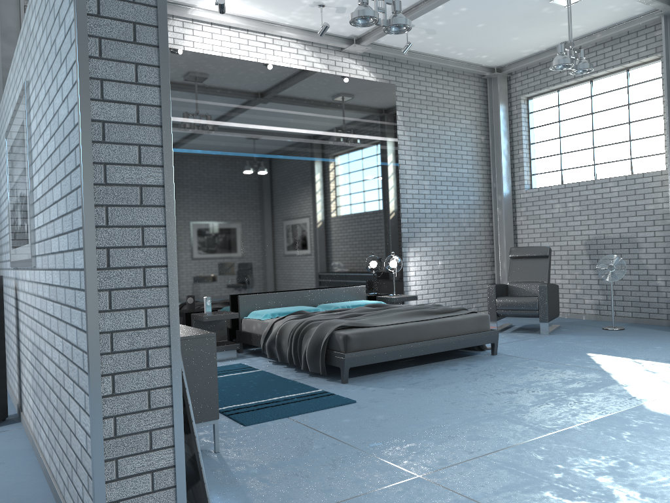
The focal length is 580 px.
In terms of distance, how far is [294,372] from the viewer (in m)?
5.50

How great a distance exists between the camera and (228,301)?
685 cm

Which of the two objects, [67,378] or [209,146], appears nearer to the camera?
[67,378]

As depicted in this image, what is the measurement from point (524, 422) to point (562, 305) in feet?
18.4

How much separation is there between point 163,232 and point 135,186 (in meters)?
0.19

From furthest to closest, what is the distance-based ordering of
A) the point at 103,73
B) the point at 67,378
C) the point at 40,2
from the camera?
the point at 40,2 > the point at 67,378 > the point at 103,73

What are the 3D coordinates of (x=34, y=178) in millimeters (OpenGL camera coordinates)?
(-1605, 389, -3097)

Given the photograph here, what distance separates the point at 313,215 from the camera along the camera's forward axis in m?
7.52

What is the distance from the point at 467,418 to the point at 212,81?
4.89 m

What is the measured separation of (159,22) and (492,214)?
8.17 meters

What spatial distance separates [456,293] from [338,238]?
2.45 meters

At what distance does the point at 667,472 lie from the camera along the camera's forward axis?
9.07 ft

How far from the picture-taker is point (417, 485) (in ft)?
8.96

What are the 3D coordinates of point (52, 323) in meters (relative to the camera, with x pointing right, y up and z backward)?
(-1.31, -0.33, -2.68)

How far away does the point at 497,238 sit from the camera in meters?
9.48

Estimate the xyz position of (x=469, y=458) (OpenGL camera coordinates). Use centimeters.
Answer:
(71, -109, -306)

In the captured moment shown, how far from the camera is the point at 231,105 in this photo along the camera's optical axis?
6.93m

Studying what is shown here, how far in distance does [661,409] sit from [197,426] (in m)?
2.97

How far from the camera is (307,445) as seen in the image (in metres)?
3.38

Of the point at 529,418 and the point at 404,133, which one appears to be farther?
the point at 404,133

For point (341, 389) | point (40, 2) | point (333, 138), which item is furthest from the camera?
point (333, 138)

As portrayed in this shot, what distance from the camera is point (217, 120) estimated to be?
683 centimetres

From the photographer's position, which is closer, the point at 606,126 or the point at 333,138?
the point at 333,138
